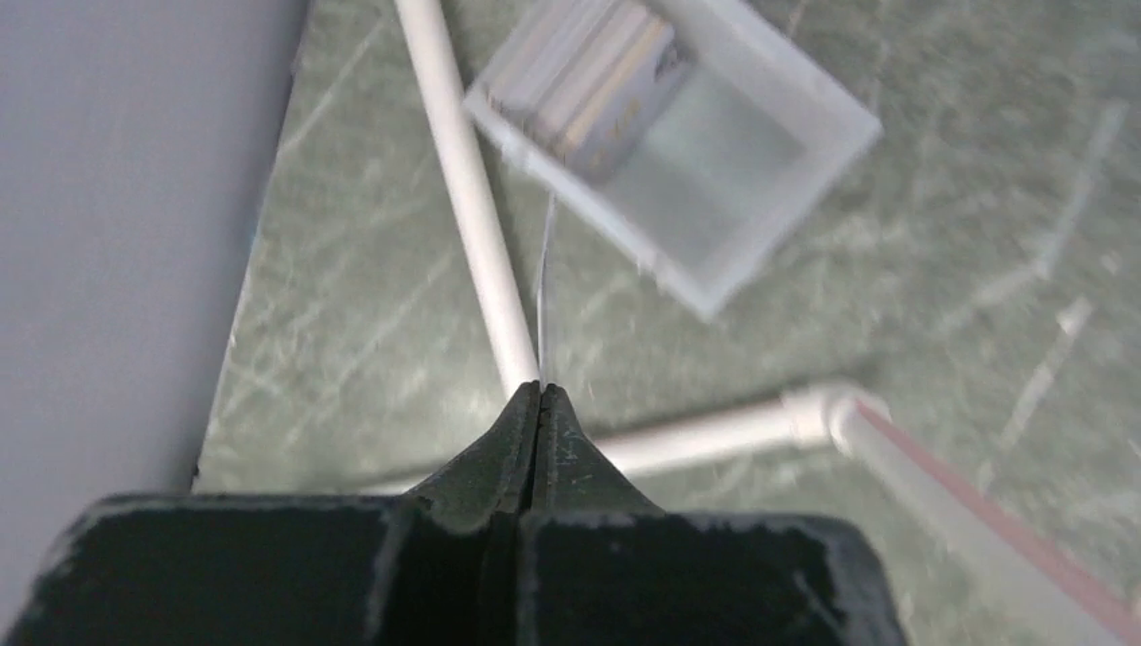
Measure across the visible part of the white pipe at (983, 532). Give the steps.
True span ≈ 2.1 cm
Edge pixels: (962, 559), (1001, 510)
Span in the image = √((1001 - 962)² + (559 - 510)²) = 63 px
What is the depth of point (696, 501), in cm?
39.4
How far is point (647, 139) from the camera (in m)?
0.35
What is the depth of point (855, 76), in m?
0.34
